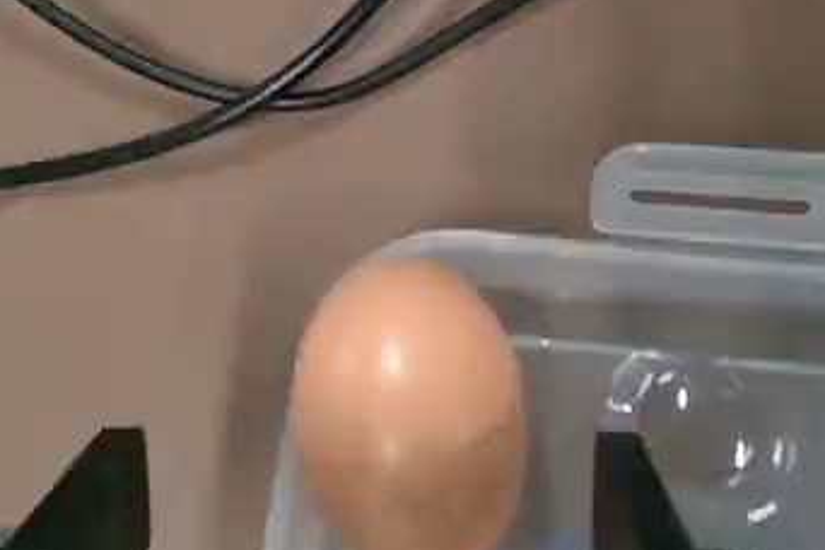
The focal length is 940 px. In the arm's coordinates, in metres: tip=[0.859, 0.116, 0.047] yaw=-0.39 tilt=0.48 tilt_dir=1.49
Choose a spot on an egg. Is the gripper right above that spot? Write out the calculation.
Egg: at (406, 389)
Spot straight below the gripper: (379, 459)
Offset right in the picture ≈ 0.005 m
Offset up in the picture ≈ 0.012 m
Picture right, in the arm's axes = (cos(yaw), sin(yaw)) = (cos(-0.39), sin(-0.39)) = (0.925, -0.380)
Picture up, in the arm's axes = (-sin(yaw), cos(yaw)) = (0.380, 0.925)
Move = offset right × picture right + offset up × picture up = 0.005 × (0.925, -0.380) + 0.012 × (0.380, 0.925) = (0.009, 0.009) m
Goal = tip + move = (0.859, 0.116) + (0.009, 0.009) = (0.868, 0.125) m
Length of the move = √(0.009² + 0.009²) = 0.013 m
Lined up (within 0.02 m)? 0.013 < 0.02, so yes
